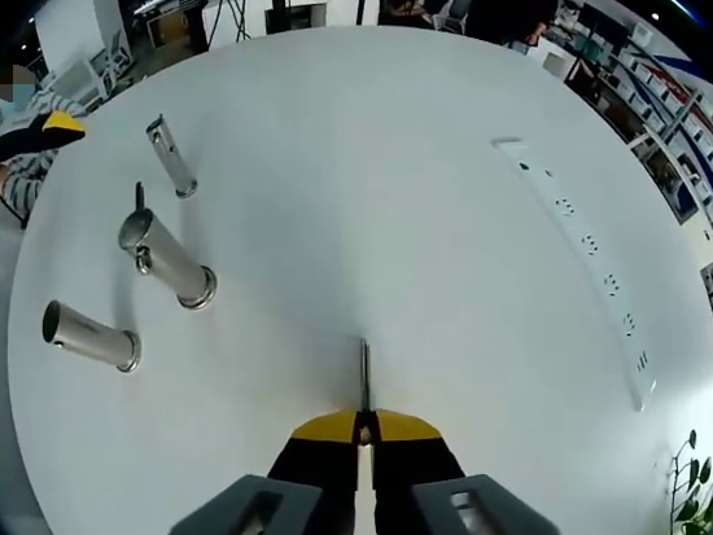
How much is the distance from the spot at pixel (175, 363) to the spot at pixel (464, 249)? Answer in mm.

185mm

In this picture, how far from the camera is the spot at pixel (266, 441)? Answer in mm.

108mm

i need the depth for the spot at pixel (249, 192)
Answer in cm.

17.2cm

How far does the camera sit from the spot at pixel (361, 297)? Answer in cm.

14.5cm

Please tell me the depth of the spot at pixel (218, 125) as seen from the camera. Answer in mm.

210mm

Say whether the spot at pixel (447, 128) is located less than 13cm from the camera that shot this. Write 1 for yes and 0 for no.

0

